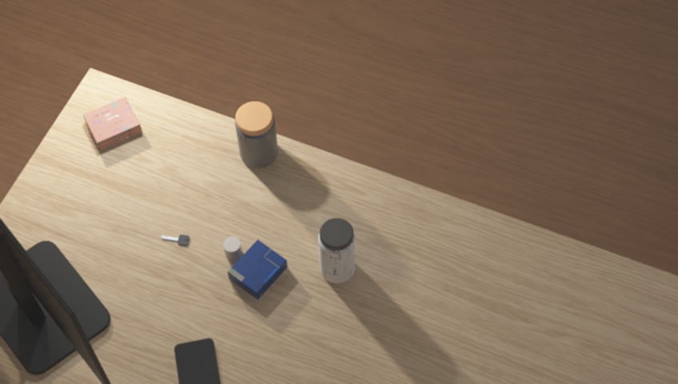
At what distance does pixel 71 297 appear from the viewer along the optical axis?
199.3 cm

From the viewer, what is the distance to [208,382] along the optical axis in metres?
1.911

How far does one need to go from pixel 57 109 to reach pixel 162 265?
4.090ft

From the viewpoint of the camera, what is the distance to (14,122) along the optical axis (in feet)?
10.212

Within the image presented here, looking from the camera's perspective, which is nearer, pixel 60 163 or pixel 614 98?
pixel 60 163

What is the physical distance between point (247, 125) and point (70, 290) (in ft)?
1.411

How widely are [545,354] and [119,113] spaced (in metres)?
0.919

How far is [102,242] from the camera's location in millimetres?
2059

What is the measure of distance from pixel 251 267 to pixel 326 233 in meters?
0.174

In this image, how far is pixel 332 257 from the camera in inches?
75.58

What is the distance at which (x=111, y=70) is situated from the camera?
3.197m

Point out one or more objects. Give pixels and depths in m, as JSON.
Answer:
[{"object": "jar", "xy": [337, 250], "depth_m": 1.903}]

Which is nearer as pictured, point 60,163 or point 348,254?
point 348,254

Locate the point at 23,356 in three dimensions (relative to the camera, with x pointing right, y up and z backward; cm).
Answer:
(-54.2, -28.2, -193.7)

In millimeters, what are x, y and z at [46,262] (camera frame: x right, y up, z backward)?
(-526, -127, -2028)

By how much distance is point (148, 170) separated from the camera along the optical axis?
7.009 ft

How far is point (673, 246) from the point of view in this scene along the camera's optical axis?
2893 mm

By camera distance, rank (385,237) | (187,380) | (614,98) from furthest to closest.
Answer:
(614,98), (385,237), (187,380)
